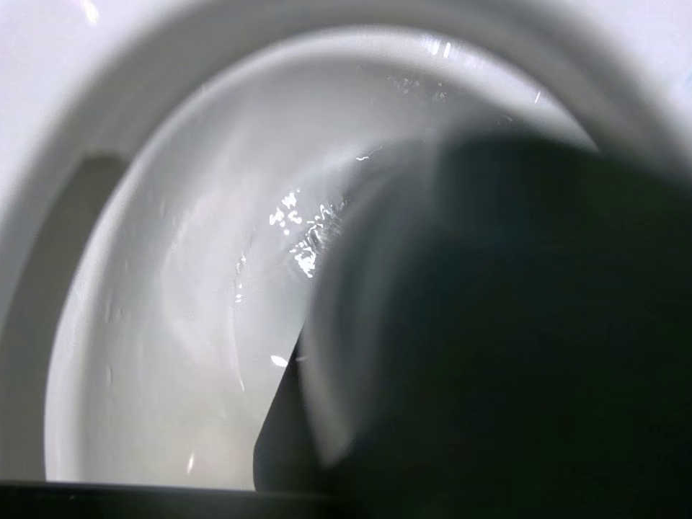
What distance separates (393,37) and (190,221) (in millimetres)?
164

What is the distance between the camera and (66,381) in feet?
0.881

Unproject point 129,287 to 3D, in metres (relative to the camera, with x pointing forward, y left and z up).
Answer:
(0.286, 0.132, -0.017)

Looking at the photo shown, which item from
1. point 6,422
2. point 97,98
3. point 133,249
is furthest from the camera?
point 133,249

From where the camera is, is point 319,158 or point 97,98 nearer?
point 97,98

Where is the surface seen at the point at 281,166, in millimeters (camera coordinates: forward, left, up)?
(301, 41, 60)

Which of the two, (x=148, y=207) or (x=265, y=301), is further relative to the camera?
(x=265, y=301)

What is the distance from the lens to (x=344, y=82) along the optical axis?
0.251 meters

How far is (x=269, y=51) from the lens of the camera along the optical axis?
0.226m

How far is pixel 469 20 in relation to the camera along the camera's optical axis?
193mm

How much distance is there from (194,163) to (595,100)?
0.209 metres

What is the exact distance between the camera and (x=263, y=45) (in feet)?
0.719

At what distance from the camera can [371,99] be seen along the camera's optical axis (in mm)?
265

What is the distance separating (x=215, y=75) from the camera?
0.753ft

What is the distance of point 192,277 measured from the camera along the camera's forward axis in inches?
12.35

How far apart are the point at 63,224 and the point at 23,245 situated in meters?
0.023

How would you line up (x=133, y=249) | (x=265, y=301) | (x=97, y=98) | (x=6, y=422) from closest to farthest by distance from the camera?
(x=97, y=98) → (x=6, y=422) → (x=133, y=249) → (x=265, y=301)

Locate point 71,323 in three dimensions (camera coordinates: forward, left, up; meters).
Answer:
(0.263, 0.154, -0.036)

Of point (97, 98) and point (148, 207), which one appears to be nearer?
point (97, 98)

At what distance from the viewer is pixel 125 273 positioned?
28.0 centimetres

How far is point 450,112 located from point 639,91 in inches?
4.17

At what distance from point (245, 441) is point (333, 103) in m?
0.243

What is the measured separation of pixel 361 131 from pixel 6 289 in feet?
0.674
